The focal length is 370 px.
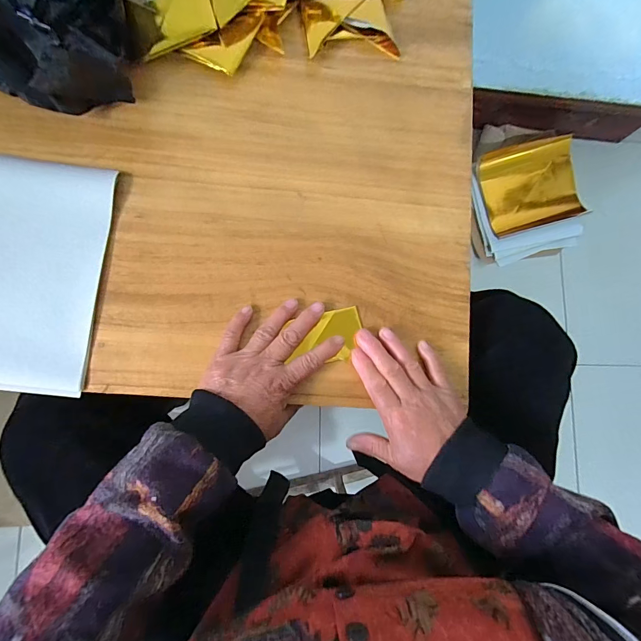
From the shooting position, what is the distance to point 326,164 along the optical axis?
0.402 m

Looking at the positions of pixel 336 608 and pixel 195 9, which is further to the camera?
pixel 195 9

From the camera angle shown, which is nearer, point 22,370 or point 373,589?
point 373,589

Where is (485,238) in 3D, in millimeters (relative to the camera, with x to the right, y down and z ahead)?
(392, -193, 912)

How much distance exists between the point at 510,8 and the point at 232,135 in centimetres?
67.0

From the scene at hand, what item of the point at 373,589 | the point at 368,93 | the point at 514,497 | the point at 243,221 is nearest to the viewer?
the point at 373,589

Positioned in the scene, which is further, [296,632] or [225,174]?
[225,174]

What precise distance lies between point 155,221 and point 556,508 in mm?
429

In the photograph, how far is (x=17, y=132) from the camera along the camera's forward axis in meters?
0.376

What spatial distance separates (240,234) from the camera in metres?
0.383

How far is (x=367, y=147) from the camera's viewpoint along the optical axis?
1.350 ft

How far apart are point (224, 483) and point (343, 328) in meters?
0.179

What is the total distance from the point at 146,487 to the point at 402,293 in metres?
0.286

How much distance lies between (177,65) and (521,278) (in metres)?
0.838

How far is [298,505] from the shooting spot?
1.219 ft

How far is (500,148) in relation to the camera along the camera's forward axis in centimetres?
93.8

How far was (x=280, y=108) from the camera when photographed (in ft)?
1.348

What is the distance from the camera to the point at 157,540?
0.249m

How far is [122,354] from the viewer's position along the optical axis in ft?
1.141

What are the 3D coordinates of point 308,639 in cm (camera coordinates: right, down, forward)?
(-0.7, 17.2, 18.9)

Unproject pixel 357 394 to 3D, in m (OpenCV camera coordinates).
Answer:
(0.036, 0.073, 0.362)

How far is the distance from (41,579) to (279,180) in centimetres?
37.4

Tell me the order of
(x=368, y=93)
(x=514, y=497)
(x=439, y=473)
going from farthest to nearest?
(x=368, y=93) > (x=439, y=473) > (x=514, y=497)
